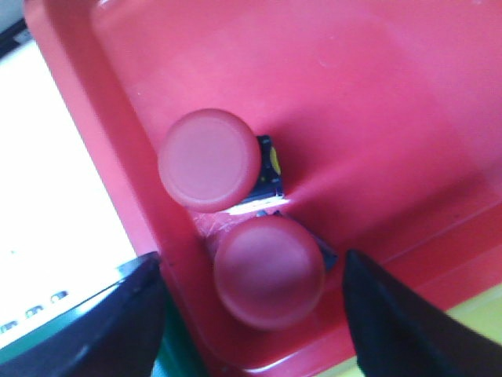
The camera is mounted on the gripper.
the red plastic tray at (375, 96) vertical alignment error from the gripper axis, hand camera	up: 4.3 cm
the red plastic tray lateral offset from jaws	right: 6.1 cm
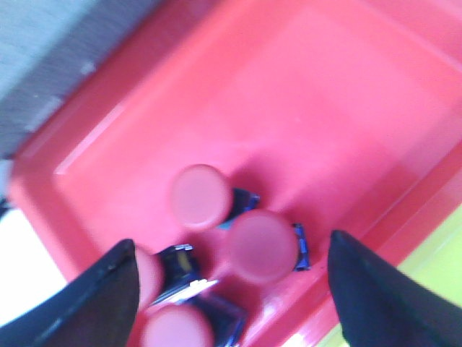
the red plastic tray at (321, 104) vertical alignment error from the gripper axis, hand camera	up: 2.1 cm
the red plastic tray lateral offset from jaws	right: 6.8 cm
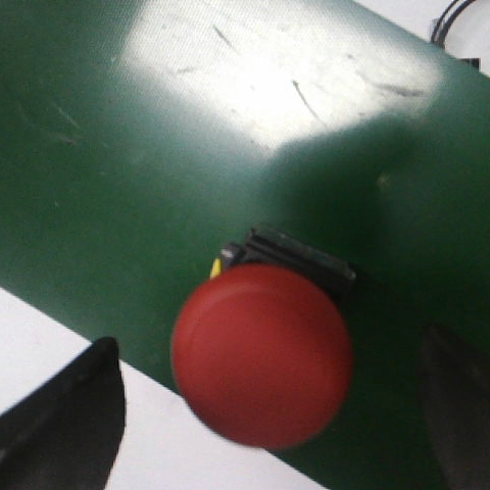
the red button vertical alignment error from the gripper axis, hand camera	up: 1.3 cm
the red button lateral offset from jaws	left: 0.3 cm
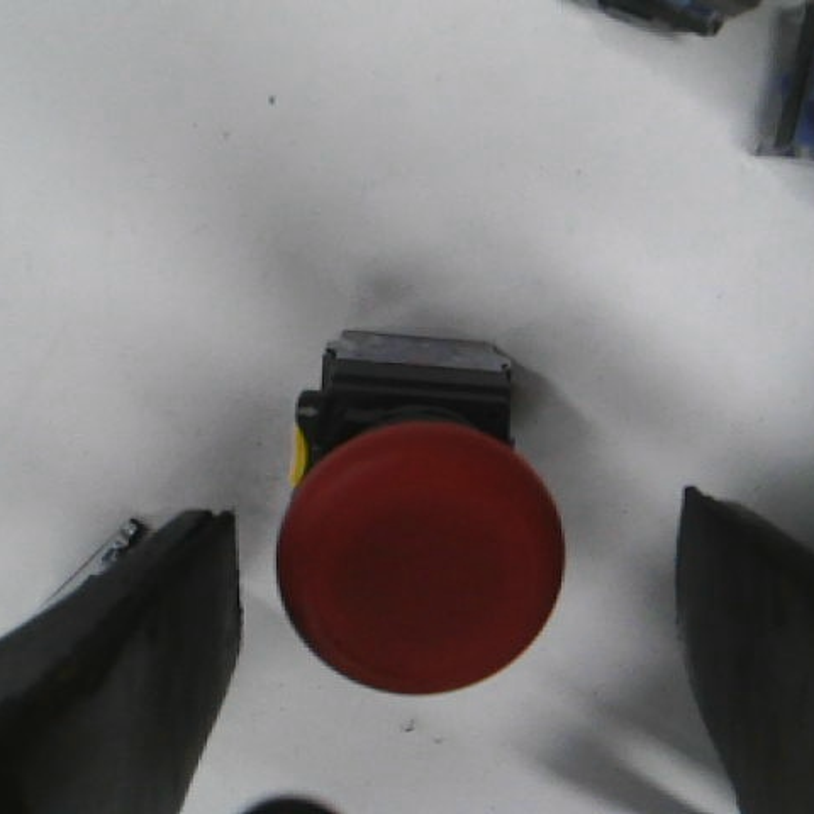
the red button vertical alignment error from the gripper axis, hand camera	up: 1.1 cm
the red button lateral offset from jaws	left: 0.5 cm
